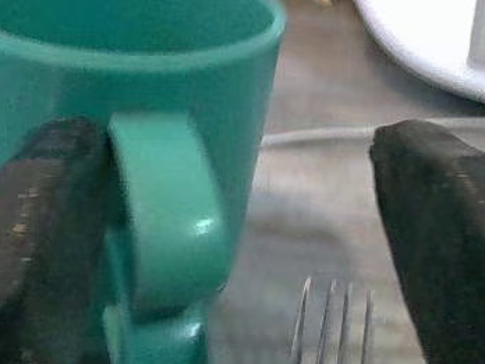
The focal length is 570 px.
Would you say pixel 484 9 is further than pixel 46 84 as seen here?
Yes

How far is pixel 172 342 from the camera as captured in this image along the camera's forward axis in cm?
9.6

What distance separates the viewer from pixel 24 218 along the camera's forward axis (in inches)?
2.60

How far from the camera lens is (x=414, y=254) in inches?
3.34

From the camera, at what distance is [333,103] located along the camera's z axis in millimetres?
304

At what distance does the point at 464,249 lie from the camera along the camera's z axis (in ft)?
0.230

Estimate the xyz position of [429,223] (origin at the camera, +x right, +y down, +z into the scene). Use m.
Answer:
(0.026, 0.006, 0.079)

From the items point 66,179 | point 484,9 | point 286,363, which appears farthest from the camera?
point 484,9

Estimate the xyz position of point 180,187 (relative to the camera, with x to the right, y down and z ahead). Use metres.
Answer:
(-0.009, 0.001, 0.084)

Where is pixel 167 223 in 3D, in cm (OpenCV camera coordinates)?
(-1.0, 0.6, 7.9)

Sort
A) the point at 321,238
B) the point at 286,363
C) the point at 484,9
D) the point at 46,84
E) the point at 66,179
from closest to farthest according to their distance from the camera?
the point at 66,179 < the point at 46,84 < the point at 286,363 < the point at 321,238 < the point at 484,9

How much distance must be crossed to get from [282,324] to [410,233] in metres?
0.094

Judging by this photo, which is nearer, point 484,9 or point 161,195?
point 161,195

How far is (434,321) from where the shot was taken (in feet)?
0.261

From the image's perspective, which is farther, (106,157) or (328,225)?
(328,225)

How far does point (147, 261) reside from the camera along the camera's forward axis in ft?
0.257

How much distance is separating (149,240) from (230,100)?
43 mm

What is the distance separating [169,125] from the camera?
97 mm

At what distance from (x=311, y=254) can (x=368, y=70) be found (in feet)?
0.593

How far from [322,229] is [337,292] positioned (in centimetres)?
3.1

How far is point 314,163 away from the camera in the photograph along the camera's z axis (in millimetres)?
250

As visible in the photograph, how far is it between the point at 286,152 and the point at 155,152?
168mm
